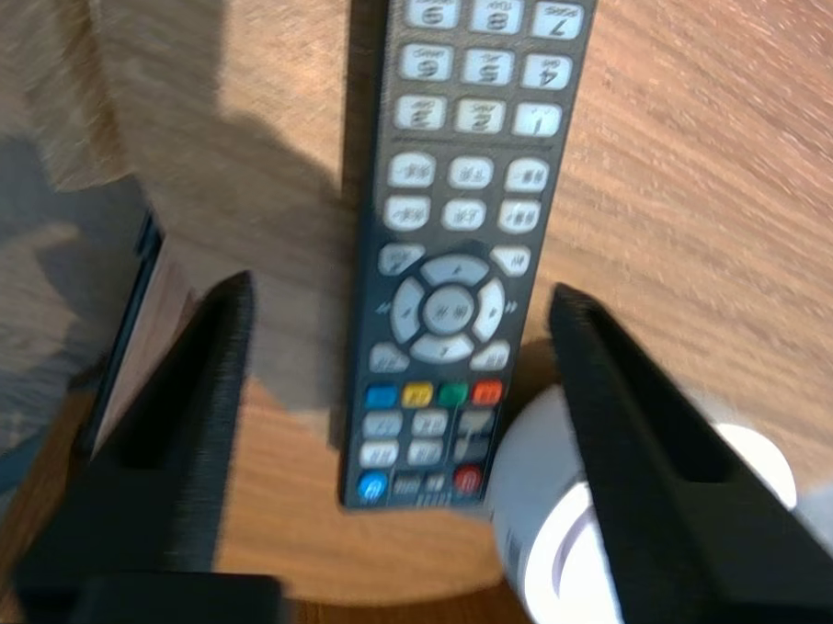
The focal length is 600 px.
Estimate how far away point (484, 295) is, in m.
0.16
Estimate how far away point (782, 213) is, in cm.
18.6
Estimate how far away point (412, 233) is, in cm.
14.8
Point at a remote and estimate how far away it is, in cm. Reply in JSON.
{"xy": [487, 32], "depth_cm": 13.1}
